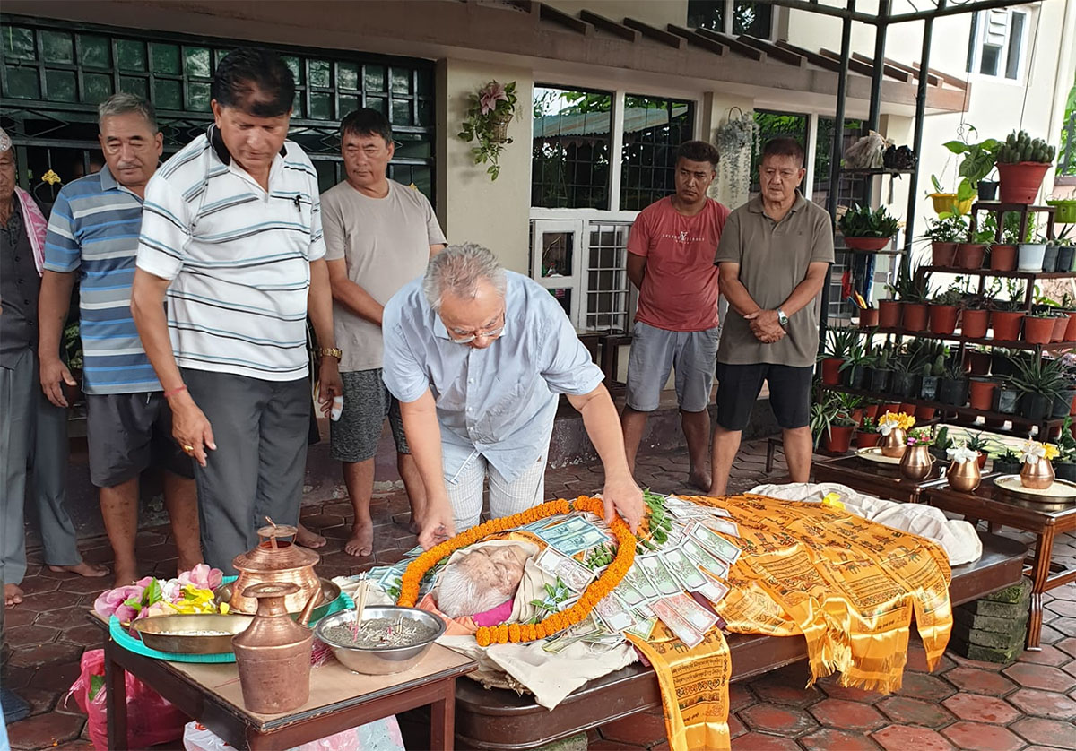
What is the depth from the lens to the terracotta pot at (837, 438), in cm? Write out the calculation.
Edges: (823, 439), (851, 439)
Actual size across the view ≈ 19.4 cm
Size in the image = 851 - 823 = 28 px
Focal length ≈ 940 px
Depth = focal length * actual size / size in the image = 940 * 19.4 / 28 = 651.3 cm
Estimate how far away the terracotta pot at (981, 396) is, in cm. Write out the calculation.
Edges: (983, 378), (983, 411)
Actual size across the view ≈ 20.1 cm
Size in the image = 411 - 378 = 33 px
Depth = focal length * actual size / size in the image = 940 * 20.1 / 33 = 572.5 cm
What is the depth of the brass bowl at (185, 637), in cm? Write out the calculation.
Edges: (131, 626), (250, 624)
Actual size across the view ≈ 27.0 cm
Size in the image = sqrt((250 - 131)^2 + (626 - 624)^2) = 119 px
Depth = focal length * actual size / size in the image = 940 * 27.0 / 119 = 213.3 cm
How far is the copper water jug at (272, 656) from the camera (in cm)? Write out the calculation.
Edges: (272, 581), (272, 714)
Actual size across the view ≈ 26.3 cm
Size in the image = 714 - 581 = 133 px
Depth = focal length * actual size / size in the image = 940 * 26.3 / 133 = 185.9 cm
